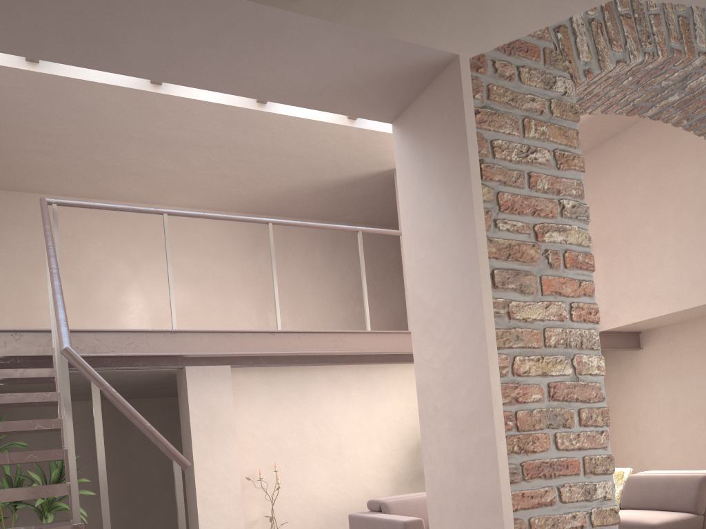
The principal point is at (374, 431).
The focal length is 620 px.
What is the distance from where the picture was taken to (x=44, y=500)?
4.64m

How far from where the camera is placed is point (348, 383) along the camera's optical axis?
6.41m

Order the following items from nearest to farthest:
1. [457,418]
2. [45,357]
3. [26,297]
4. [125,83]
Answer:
1. [457,418]
2. [45,357]
3. [125,83]
4. [26,297]

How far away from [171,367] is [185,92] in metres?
2.33

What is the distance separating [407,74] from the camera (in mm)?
1801

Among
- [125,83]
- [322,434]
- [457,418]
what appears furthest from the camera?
[322,434]

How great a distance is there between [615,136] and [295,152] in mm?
3429

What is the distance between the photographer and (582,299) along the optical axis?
190 cm

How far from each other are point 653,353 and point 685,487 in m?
2.51

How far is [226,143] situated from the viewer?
6.12m

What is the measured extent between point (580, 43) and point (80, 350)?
3.93 meters

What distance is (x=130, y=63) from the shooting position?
5.37 ft

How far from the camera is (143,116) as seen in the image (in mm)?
5517

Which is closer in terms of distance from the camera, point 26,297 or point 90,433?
point 26,297

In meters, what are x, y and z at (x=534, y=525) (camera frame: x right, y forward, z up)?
(0.45, 1.75, -0.27)

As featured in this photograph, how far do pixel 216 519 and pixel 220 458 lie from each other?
0.54 metres

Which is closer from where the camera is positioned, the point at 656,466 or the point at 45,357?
the point at 45,357

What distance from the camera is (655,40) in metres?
2.14

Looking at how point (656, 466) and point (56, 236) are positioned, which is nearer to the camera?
point (56, 236)

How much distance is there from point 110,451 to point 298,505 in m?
2.90

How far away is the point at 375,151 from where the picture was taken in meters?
6.56

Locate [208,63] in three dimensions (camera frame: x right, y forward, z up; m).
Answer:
(-0.44, 1.67, 0.98)

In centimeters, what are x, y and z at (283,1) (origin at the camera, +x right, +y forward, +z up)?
(-22, 149, 103)
